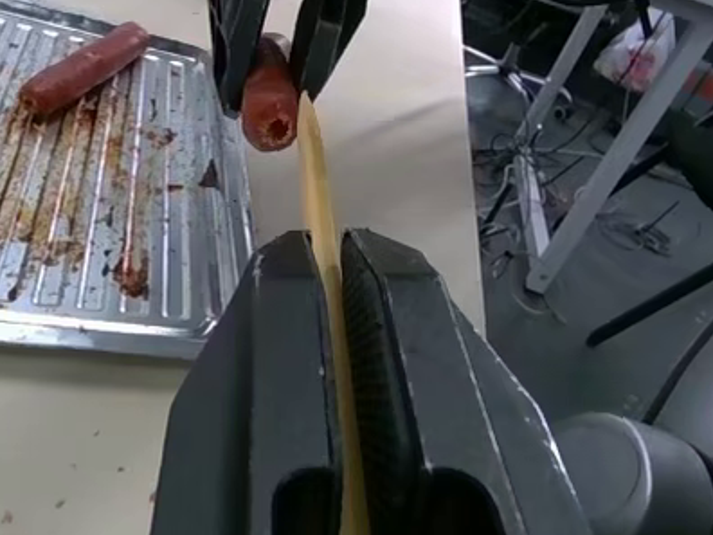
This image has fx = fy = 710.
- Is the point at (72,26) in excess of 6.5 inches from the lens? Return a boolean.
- True
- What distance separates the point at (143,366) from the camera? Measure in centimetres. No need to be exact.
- 20 centimetres.
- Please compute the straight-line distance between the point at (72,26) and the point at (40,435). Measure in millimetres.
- 244 millimetres.
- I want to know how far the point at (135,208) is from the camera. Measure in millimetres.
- 246 millimetres.
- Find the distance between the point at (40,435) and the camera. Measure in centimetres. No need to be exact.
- 17 centimetres.
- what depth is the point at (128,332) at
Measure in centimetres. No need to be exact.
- 20 centimetres.
